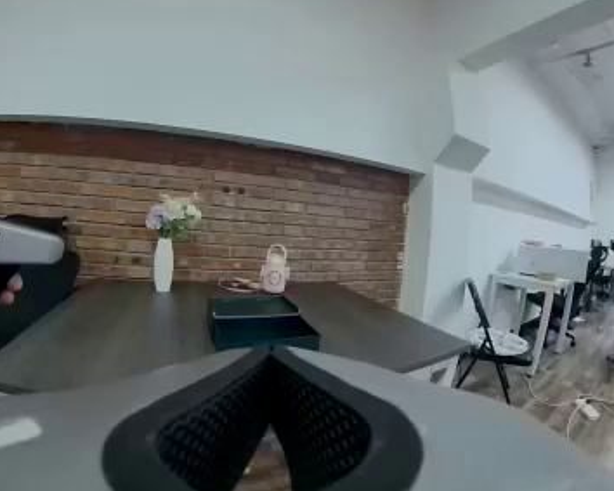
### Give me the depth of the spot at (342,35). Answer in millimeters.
1150 mm

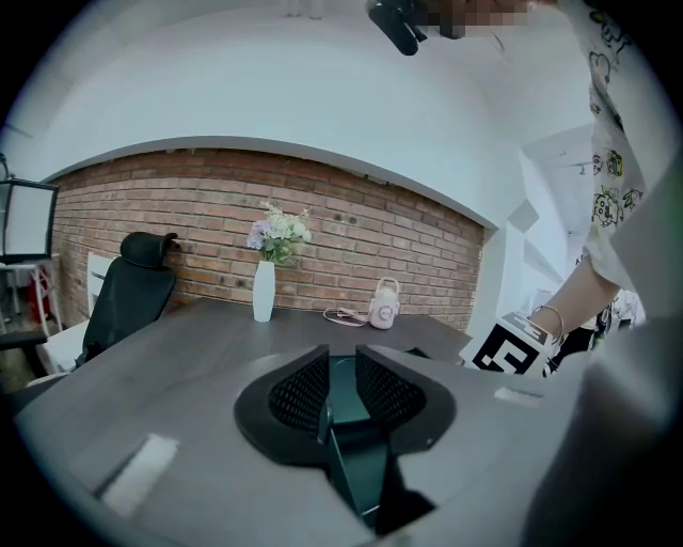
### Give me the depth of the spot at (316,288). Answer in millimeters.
712 mm

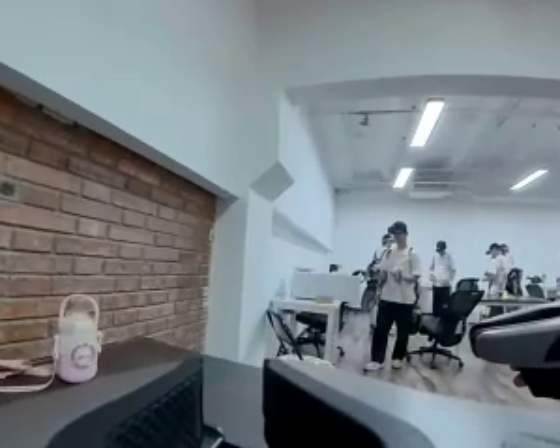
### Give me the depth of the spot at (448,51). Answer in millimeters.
1344 mm

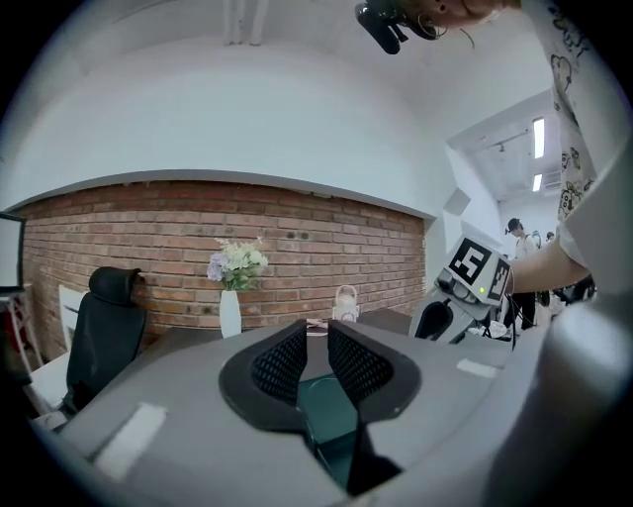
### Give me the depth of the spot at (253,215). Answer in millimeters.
651 mm

